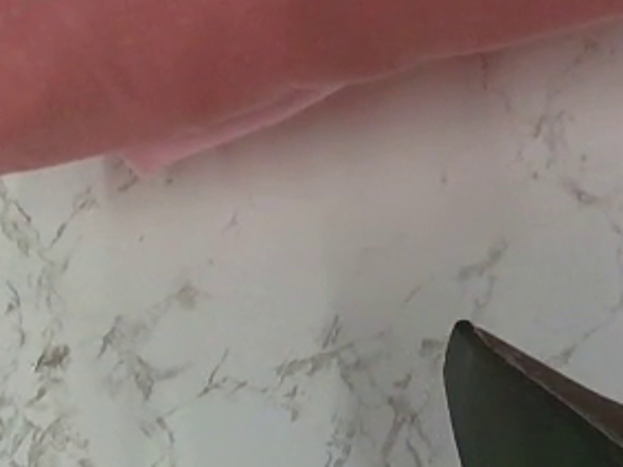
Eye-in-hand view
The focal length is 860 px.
Input: From the spot at pixel (374, 115), how far is the spot at pixel (595, 101), in mm? Number only.
Output: 66
Input: From the spot at pixel (86, 99), how far is the spot at pixel (145, 101), in mm? Number only.
Output: 14
Input: From the spot at pixel (321, 266), how far is the spot at pixel (404, 110), in mm? Number only.
Output: 57
